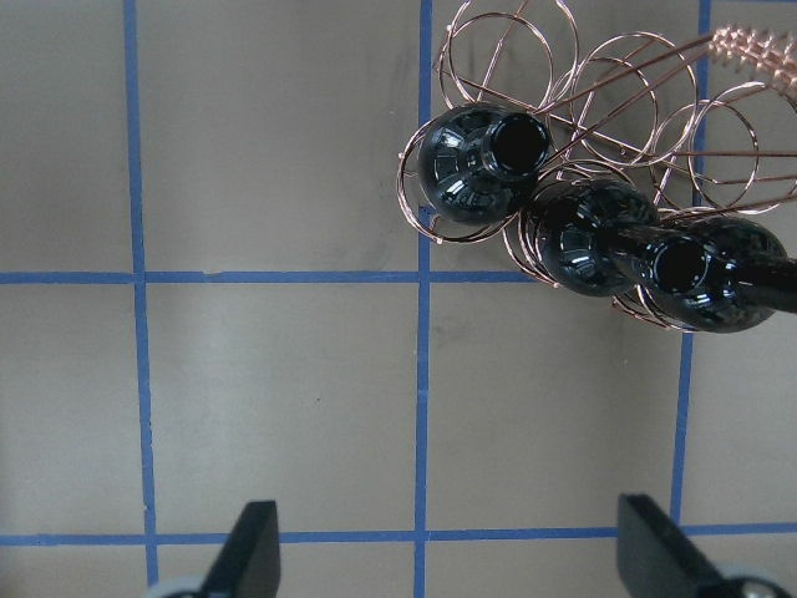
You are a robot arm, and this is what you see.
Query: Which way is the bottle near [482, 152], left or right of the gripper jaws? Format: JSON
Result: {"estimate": "right"}
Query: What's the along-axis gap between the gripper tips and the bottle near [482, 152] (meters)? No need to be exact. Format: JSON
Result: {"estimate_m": 0.10}
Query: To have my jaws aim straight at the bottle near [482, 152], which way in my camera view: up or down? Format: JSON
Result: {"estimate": "up"}
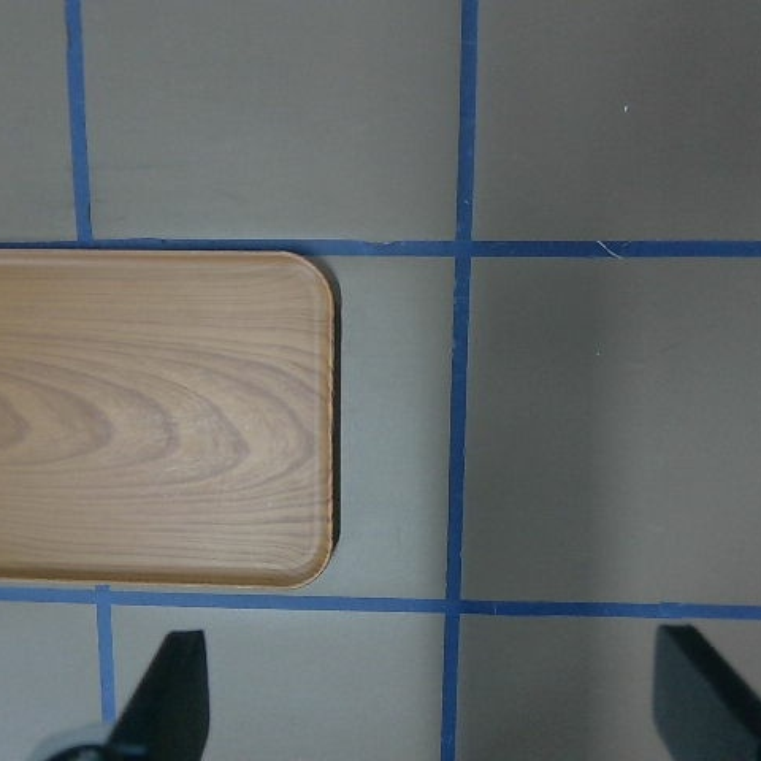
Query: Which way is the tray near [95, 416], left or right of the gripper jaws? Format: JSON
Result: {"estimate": "left"}
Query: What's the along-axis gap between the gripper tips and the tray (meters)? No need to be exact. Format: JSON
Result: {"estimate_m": 0.33}
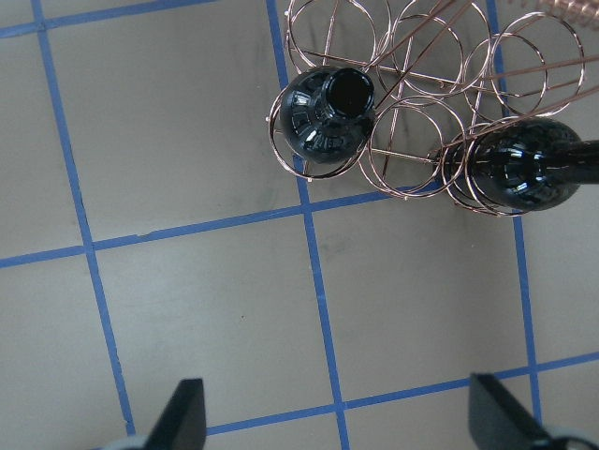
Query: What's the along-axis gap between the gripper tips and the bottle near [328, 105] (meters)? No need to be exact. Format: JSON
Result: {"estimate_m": 0.08}
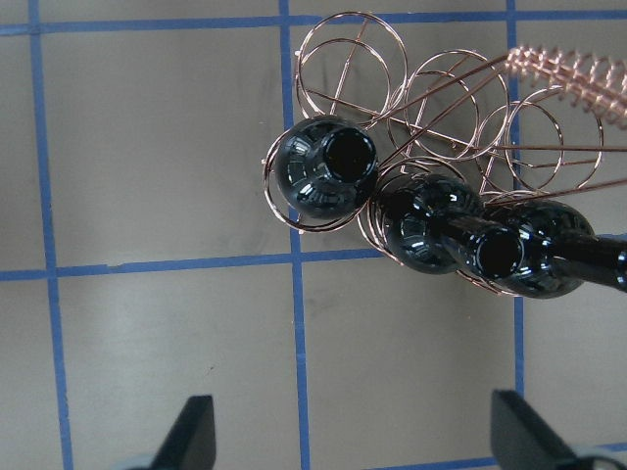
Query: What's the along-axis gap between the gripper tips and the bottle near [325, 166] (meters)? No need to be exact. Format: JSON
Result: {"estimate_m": 0.06}
